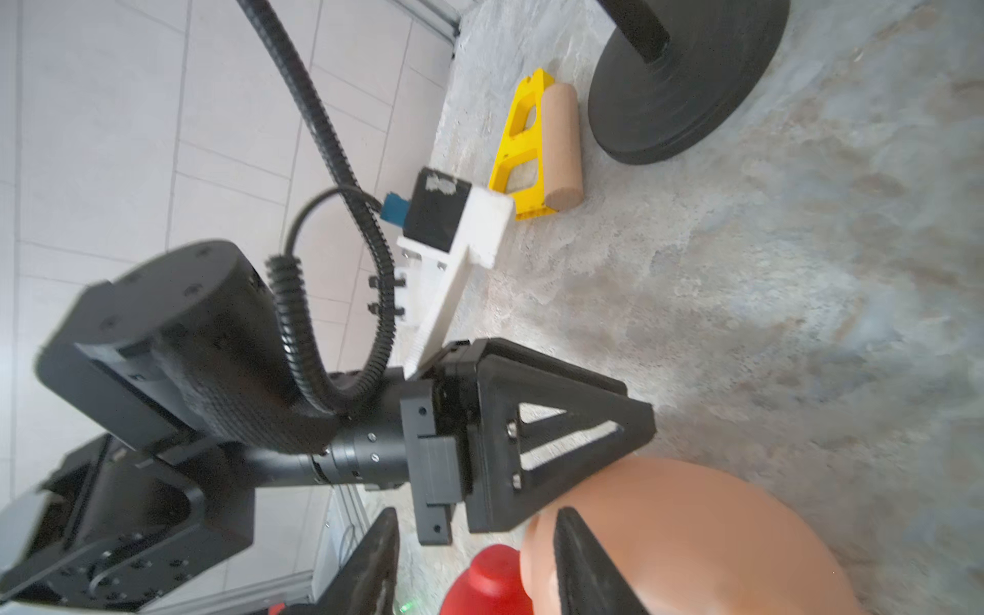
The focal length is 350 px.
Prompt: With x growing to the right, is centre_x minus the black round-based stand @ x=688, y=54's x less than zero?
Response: yes

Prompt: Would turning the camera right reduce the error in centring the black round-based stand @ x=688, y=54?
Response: yes

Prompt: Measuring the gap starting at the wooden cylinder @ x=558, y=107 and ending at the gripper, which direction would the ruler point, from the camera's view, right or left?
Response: left

